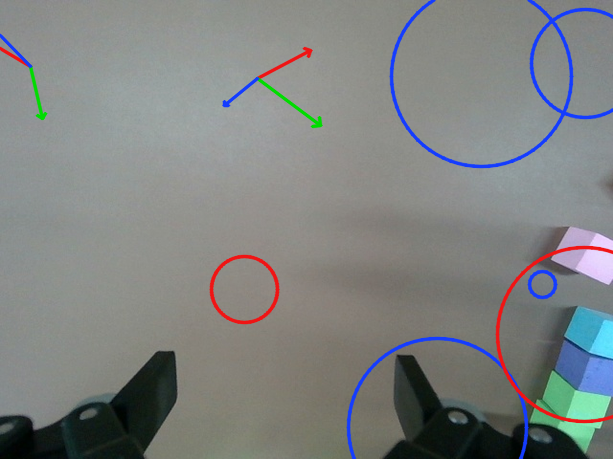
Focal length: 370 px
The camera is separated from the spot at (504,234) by 60.8 centimetres.
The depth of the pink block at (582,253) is 55.5 centimetres.
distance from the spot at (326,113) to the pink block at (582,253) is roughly 44.3 centimetres
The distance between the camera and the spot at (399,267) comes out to 62.0 centimetres.
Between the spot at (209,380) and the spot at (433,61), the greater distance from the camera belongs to the spot at (209,380).
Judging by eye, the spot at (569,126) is 57.7 centimetres from the camera.
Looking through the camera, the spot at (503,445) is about 10.0 centimetres away.
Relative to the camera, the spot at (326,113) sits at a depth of 57.6 centimetres.
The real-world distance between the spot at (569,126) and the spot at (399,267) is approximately 34.6 centimetres.
